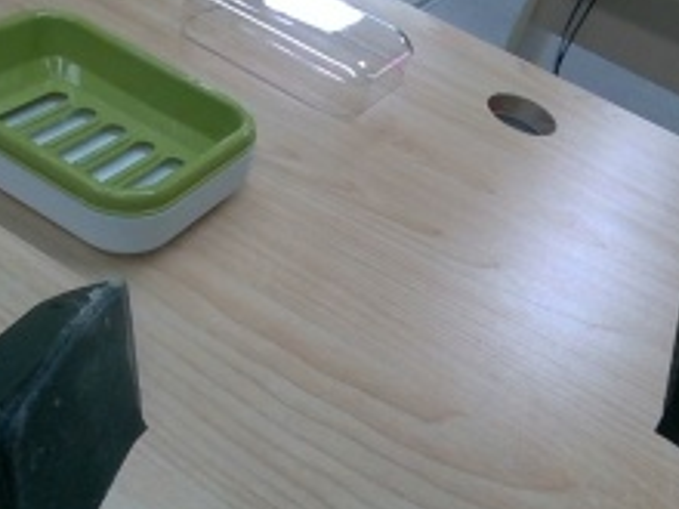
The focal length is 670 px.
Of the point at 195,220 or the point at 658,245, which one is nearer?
the point at 195,220

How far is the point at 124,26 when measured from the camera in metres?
0.411

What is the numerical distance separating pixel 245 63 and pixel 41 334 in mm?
359

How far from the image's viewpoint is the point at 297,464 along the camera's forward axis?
8.86 inches

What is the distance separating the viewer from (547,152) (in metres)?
0.424

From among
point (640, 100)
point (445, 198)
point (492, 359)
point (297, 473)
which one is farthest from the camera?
point (640, 100)

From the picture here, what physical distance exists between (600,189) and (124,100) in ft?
0.903

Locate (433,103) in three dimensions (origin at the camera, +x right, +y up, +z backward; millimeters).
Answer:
(61, 97, -435)

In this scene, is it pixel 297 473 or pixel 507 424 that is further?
pixel 507 424

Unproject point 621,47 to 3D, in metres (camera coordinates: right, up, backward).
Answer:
(0.607, 0.443, -1.440)

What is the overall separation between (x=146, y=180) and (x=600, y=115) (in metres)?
0.334

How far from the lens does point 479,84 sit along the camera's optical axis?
0.471 meters

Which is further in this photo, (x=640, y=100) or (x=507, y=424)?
(x=640, y=100)

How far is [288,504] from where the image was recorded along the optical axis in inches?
8.41

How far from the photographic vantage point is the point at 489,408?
0.857 feet

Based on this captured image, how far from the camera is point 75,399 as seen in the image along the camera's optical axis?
0.258 feet

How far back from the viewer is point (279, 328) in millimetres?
267

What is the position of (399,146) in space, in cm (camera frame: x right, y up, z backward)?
(3.5, 6.1, -38.9)

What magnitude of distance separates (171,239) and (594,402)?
0.193 meters

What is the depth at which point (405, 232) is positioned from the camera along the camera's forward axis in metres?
0.331

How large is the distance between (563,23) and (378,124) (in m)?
1.223

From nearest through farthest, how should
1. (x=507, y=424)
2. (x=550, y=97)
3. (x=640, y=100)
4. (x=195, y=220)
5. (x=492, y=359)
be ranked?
1. (x=507, y=424)
2. (x=492, y=359)
3. (x=195, y=220)
4. (x=550, y=97)
5. (x=640, y=100)

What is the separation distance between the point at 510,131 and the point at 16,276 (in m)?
0.303
